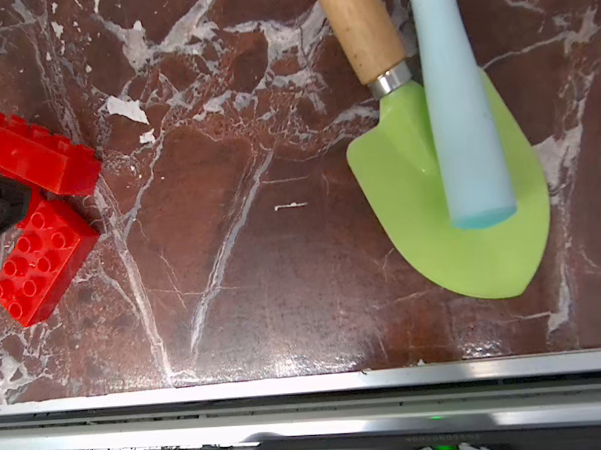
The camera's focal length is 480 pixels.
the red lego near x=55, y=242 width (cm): 4
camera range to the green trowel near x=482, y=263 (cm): 22
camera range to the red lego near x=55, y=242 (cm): 26
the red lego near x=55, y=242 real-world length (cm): 7
